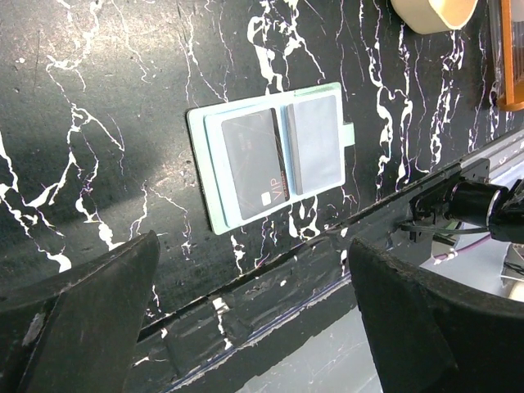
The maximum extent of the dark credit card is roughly 8.4 centimeters.
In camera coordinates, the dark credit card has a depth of 26.7 centimeters.
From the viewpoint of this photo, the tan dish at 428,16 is 31.1 centimeters away.
